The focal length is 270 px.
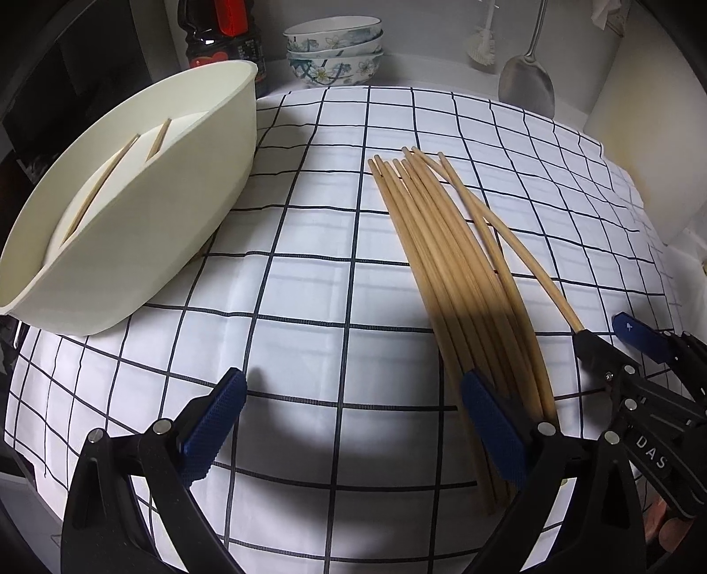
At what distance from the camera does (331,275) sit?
0.478 ft

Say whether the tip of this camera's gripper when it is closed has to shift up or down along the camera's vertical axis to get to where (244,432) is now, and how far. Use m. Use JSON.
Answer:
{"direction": "down", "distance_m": 0.029}

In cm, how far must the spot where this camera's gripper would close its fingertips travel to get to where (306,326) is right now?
3.0

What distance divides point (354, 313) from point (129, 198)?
119 mm

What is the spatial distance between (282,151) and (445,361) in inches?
7.93

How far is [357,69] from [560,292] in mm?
294

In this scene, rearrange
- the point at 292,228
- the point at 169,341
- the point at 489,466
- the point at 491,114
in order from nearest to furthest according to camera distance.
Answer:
the point at 489,466 < the point at 169,341 < the point at 292,228 < the point at 491,114

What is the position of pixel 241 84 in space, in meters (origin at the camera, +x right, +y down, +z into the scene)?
(-0.063, -0.119, 0.109)

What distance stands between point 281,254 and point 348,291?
1.80 inches

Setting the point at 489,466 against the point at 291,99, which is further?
the point at 291,99

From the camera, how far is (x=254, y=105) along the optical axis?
0.471 feet

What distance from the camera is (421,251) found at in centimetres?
15.0

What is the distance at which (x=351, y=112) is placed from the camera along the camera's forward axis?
0.225m

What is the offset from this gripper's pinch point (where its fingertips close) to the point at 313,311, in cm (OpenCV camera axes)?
(-2.0, -2.7, 0.5)

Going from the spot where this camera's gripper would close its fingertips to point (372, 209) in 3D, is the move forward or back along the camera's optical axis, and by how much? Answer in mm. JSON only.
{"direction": "forward", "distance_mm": 38}

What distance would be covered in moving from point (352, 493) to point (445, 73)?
48.3cm

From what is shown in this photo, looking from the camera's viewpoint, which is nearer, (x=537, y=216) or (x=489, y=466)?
(x=489, y=466)

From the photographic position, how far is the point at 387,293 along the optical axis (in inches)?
5.57

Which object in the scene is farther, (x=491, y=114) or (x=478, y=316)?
(x=491, y=114)

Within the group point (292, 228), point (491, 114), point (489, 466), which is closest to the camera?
point (489, 466)

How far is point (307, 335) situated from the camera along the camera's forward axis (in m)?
0.130

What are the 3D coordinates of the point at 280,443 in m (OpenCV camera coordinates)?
(-0.033, 0.066, 0.105)

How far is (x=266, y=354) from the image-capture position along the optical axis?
124 mm

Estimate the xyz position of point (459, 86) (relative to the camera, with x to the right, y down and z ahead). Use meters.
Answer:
(0.162, -0.321, 0.302)

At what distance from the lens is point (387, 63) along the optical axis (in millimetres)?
285

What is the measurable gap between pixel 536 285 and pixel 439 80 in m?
0.355

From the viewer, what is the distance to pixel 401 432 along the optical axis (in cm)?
10.9
